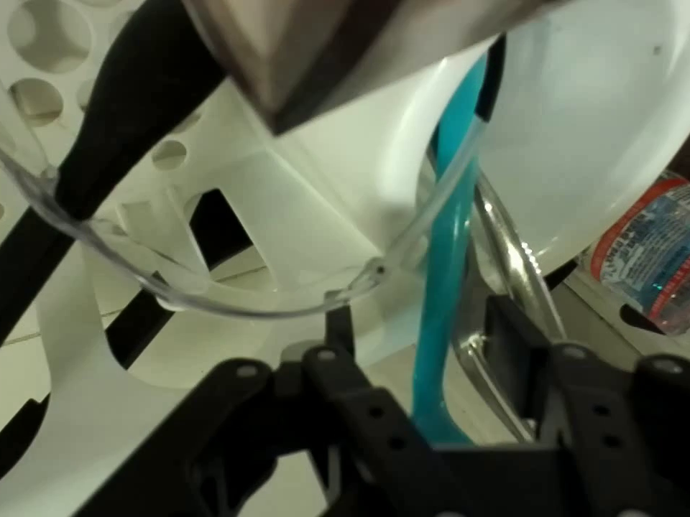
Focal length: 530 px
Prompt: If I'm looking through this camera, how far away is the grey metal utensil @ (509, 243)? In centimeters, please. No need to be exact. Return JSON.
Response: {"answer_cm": 19}

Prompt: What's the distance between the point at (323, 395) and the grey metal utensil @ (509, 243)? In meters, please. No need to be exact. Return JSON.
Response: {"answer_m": 0.11}

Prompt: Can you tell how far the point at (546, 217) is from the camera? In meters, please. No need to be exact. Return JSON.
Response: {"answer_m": 0.21}

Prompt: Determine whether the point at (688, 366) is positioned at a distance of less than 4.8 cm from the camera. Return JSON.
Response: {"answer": false}

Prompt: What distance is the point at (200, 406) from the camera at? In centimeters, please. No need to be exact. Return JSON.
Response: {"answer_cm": 10}

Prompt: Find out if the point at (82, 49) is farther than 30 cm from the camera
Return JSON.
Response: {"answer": false}

